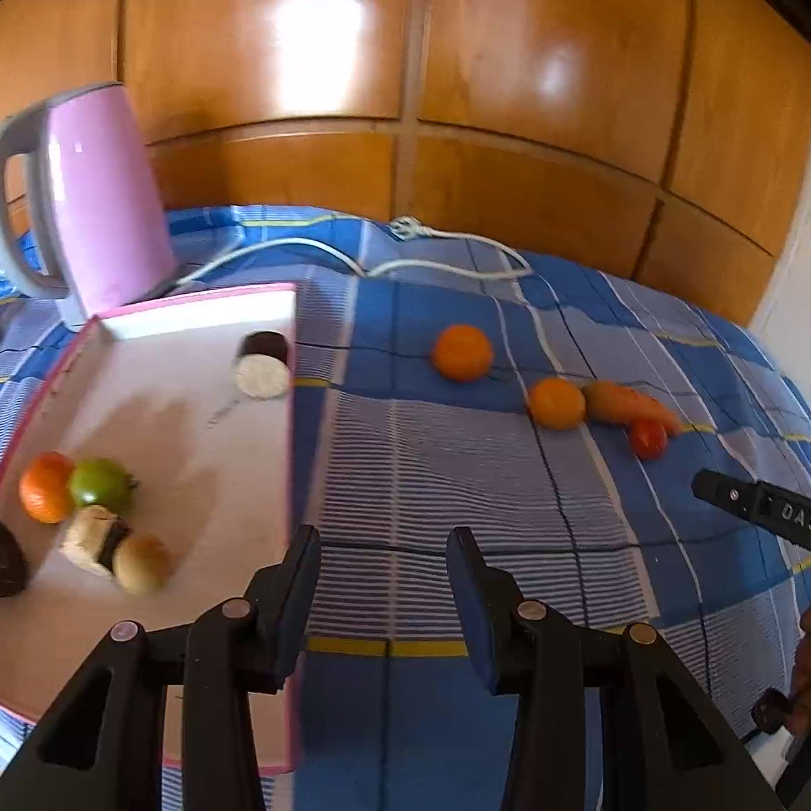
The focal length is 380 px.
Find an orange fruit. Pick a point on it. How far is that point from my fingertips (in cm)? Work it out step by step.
Where the fingertips would meet: at (380, 533), depth ≈ 13.1 cm
Orange fruit: at (463, 350), depth ≈ 24.5 cm
Ahead = object depth - fingertip depth = 24.5 - 13.1 = 11.4 cm
Right of the fingertips ≈ 5.4 cm
Down from the fingertips ≈ -9.0 cm
Total distance = √(ahead² + right² + down²) = √(11.4² + 5.4² + (-9.0)²) = 15.5 cm
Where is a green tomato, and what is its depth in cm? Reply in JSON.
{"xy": [102, 483], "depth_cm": 14.7}
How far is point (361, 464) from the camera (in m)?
0.202
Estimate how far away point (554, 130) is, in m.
0.333
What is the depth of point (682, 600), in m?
0.146
